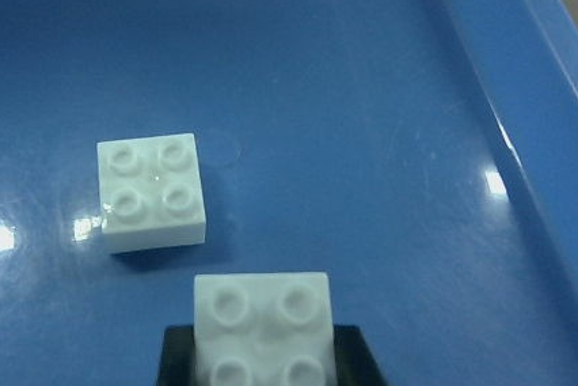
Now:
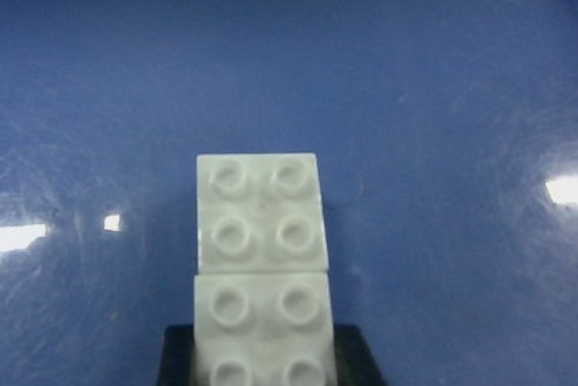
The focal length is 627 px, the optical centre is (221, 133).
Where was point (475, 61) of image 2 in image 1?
[338, 47]
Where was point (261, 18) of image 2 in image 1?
[162, 16]
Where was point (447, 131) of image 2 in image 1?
[311, 104]
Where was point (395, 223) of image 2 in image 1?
[264, 179]
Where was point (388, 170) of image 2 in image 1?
[261, 138]
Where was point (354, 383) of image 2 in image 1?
on the gripper
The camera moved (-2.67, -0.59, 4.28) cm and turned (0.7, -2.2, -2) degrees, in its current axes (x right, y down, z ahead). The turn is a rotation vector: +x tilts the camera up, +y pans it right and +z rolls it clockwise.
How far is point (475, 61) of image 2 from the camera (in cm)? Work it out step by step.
Same point in image 1: (338, 47)
Lens distortion: small
With the camera's turn undone = (338, 47) rotated by (-0.7, 2.2, 2) degrees = (366, 59)
Shift in x = 366 − 475 = -109 px
Pixels from centre = 366 − 221 = 145 px
Depth = (focal length × move right − pixels from centre × move ahead) ÷ shift = (627 × (-2.67) − 145 × 4.28) ÷ (-109) = (-1674.09 − 620.6) ÷ (-109) = -2294.69 ÷ (-109) = 21.1 cm
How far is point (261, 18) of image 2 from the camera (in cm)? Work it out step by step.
Same point in image 1: (162, 16)
Lens distortion: small
With the camera's turn undone = (162, 16) rotated by (-0.7, 2.2, 2) degrees = (190, 23)
Shift in x = 190 − 261 = -71 px
Pixels from centre = 190 − 221 = -31 px
Depth = (focal length × move right − pixels from centre × move ahead) ÷ shift = (627 × (-2.67) − (-31) × 4.28) ÷ (-71) = (-1674.09 − (-132.68)) ÷ (-71) = -1541.41 ÷ (-71) = 21.7 cm
